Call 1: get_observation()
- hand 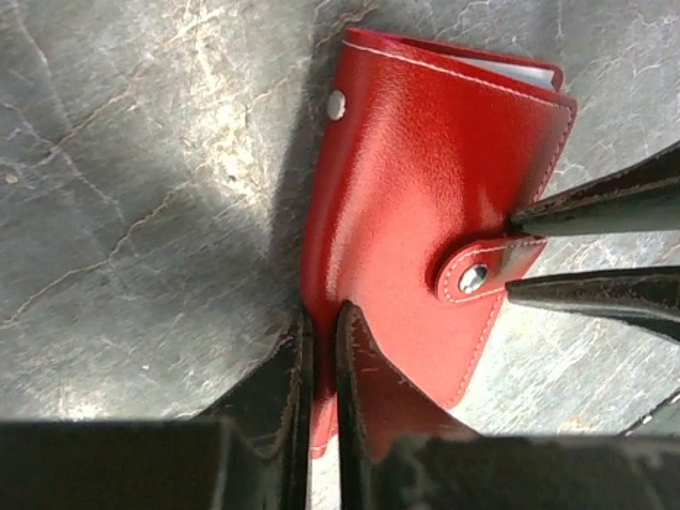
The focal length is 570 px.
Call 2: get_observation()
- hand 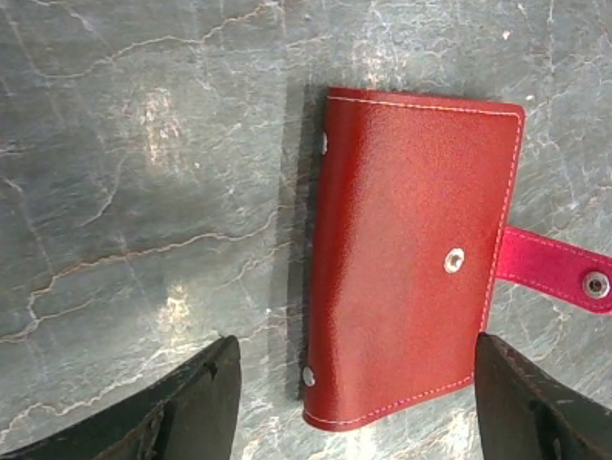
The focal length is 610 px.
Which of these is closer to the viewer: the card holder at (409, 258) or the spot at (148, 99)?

spot at (148, 99)

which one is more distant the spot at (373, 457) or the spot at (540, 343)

spot at (540, 343)

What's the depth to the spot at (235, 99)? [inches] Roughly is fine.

7

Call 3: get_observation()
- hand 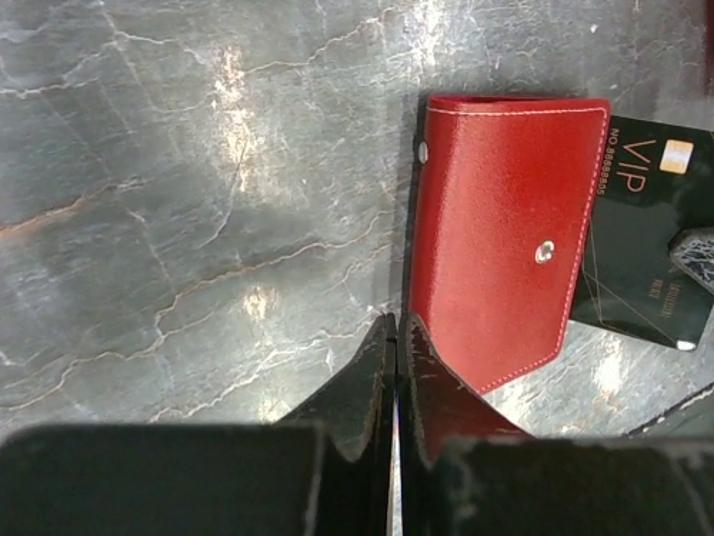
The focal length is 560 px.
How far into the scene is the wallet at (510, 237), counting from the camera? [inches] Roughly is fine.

7

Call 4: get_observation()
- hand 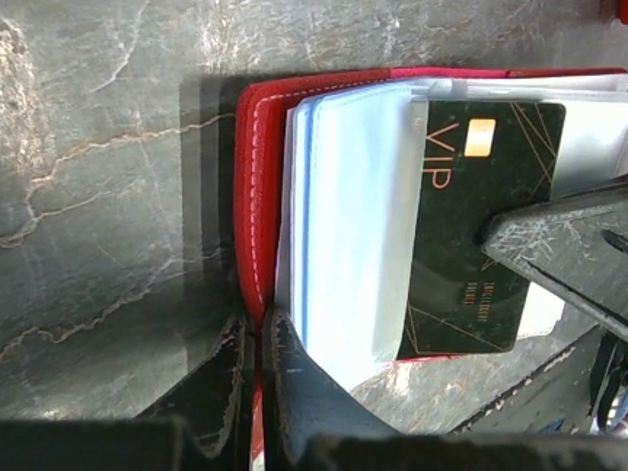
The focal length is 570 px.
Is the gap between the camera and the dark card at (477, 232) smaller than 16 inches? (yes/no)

yes

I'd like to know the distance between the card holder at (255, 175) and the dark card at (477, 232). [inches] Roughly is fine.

3

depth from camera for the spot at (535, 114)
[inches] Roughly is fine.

7

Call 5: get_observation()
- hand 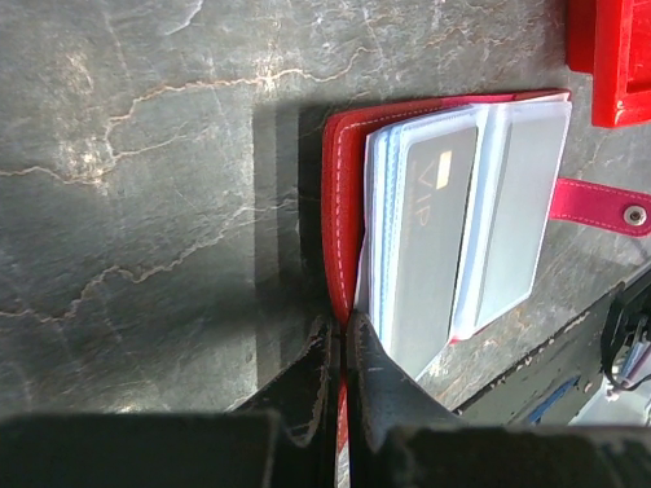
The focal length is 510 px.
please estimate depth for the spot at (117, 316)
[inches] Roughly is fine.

4

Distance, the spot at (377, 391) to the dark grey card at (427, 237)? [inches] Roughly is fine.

3

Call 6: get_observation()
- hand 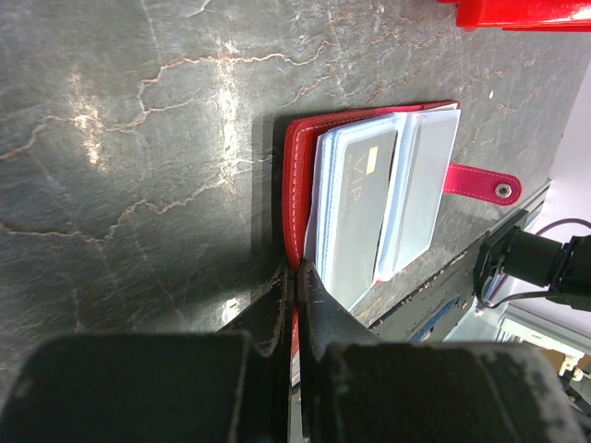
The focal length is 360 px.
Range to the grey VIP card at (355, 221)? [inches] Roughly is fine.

6

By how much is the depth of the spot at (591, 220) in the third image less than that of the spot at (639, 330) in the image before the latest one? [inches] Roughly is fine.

9

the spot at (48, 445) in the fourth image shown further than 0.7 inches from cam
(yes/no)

yes

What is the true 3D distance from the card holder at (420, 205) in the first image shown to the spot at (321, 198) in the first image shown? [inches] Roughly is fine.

1

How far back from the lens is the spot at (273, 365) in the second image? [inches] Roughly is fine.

8

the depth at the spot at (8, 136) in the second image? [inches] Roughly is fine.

6

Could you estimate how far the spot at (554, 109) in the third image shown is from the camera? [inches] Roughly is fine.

7

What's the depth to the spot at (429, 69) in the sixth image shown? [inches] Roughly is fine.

7

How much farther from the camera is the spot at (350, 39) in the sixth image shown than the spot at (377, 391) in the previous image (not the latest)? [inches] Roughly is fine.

2

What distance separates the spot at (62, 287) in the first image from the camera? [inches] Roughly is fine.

5

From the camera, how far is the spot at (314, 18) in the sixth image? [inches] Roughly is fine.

5

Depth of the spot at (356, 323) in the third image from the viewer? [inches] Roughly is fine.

7

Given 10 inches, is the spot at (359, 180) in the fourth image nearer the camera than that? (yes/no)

yes

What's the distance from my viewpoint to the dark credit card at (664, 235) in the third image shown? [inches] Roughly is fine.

8

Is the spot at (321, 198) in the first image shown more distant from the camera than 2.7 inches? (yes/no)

yes

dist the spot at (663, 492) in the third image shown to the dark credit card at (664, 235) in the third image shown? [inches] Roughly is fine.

8

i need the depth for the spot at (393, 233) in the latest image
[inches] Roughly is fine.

8

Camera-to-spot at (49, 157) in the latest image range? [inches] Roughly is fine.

3

